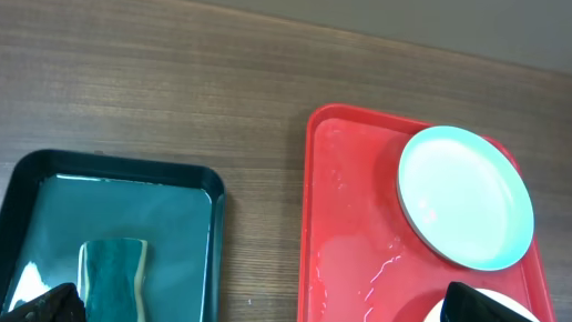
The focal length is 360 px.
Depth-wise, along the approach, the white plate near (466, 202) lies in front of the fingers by 316 millimeters.
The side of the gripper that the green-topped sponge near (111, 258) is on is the left.
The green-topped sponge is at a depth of 308 millimeters.
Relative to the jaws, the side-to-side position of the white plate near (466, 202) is 253 millimeters right.
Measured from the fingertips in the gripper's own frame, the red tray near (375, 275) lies 120 millimeters right, 193 millimeters down and 227 millimeters forward.
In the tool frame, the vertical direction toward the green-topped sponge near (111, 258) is down.
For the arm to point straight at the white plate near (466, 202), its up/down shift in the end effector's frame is 155 millimeters down.
